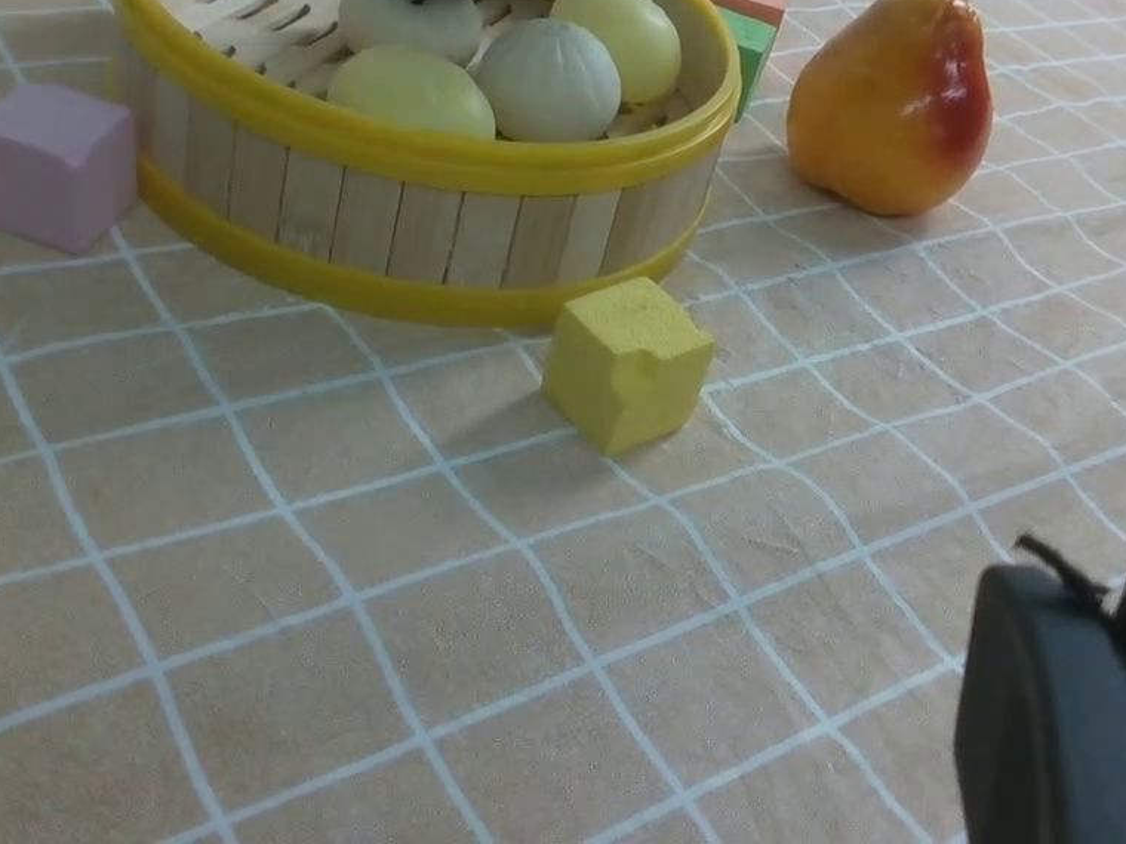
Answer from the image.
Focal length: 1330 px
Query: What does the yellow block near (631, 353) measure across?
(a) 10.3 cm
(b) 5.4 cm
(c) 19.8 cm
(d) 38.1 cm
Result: (b) 5.4 cm
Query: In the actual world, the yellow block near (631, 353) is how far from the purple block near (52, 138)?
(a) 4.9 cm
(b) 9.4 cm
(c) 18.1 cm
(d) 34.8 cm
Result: (c) 18.1 cm
